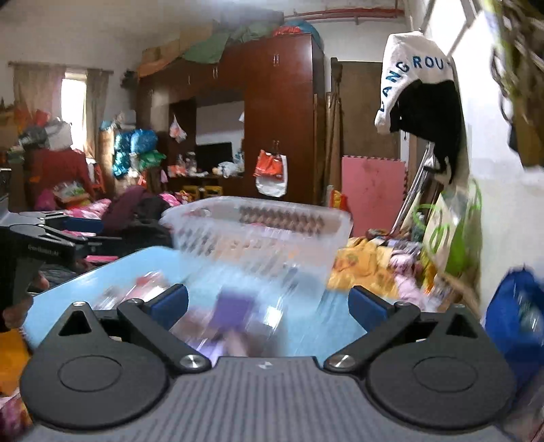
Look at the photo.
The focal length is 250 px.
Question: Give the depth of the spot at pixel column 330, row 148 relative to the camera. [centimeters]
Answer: 255.8 cm

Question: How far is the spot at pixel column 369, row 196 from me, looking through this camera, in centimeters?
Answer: 255.7 cm

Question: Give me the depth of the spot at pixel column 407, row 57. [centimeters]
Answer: 91.6 cm

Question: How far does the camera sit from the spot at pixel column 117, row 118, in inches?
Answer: 115.3 in

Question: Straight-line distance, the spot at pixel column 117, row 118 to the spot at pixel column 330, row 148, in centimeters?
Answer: 293.2 cm

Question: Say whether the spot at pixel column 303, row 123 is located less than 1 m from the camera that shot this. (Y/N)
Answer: N

